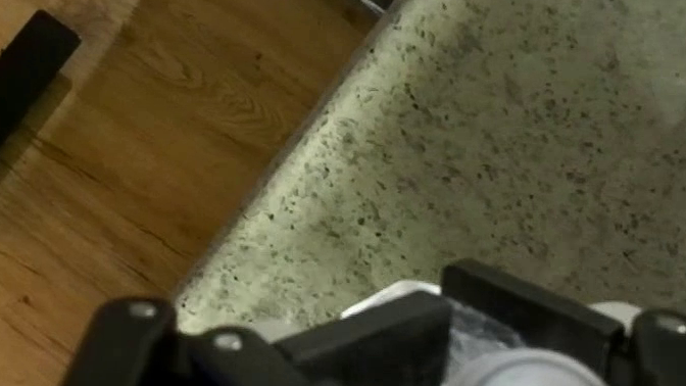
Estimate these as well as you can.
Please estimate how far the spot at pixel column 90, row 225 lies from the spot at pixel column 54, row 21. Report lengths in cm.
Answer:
31.0 cm
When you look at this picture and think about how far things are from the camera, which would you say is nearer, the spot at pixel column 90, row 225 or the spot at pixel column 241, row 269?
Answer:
the spot at pixel column 241, row 269
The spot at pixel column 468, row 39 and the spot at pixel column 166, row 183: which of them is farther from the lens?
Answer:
the spot at pixel column 166, row 183
